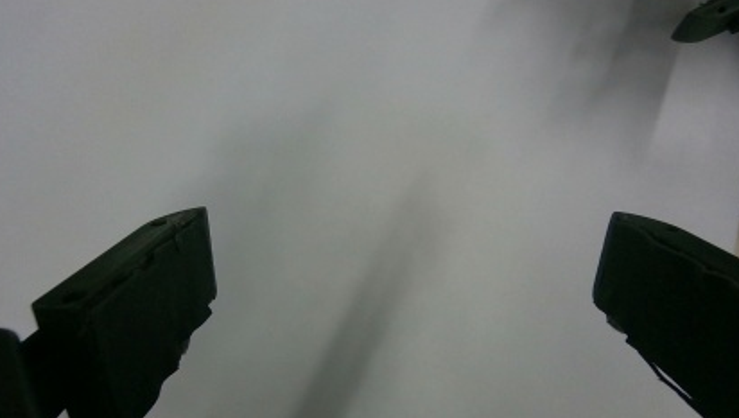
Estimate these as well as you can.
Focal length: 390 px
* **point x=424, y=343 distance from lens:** 195 mm.
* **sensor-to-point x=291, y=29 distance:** 245 mm.
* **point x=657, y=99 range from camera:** 254 mm.
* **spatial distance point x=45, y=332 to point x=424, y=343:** 167 mm.
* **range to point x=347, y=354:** 190 mm.
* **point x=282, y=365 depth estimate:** 186 mm.
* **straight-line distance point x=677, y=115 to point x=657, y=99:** 16 mm.
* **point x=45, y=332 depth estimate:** 54 mm.
